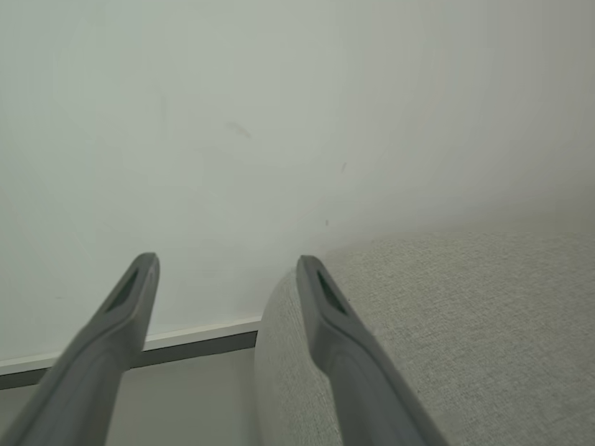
Q1. Which lies at the greater depth: the surface at (467, 152) or the surface at (22, 256)?
A) the surface at (22, 256)
B) the surface at (467, 152)
A1. B

Q2. closer one? the surface at (255, 172) / the surface at (133, 328)
A) the surface at (255, 172)
B) the surface at (133, 328)
A2. B

Q3. I'm trying to figure out if the surface at (486, 347) or the surface at (379, 36) is closer to the camera. Which?
A) the surface at (379, 36)
B) the surface at (486, 347)
A3. B

Q4. Give an estimate of the distance between the surface at (133, 328) and the surface at (467, 152).
A) 656 mm
B) 961 mm
A4. A

Q5. Range to the surface at (118, 111)?
A) 110 mm
B) 226 mm
C) 463 mm
A5. C

